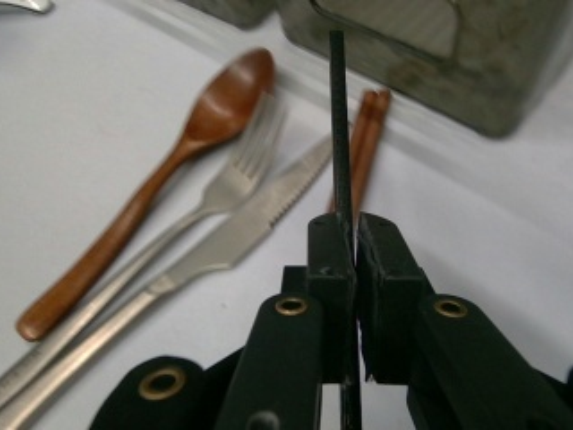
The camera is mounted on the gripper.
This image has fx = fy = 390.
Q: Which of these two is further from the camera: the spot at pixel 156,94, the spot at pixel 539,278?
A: It's the spot at pixel 156,94.
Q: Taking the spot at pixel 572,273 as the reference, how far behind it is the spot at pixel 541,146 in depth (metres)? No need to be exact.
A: Roughly 0.03 m.
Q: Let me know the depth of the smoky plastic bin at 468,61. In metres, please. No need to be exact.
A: It's about 0.16 m away.
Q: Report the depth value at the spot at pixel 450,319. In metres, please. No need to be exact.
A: That's 0.06 m.
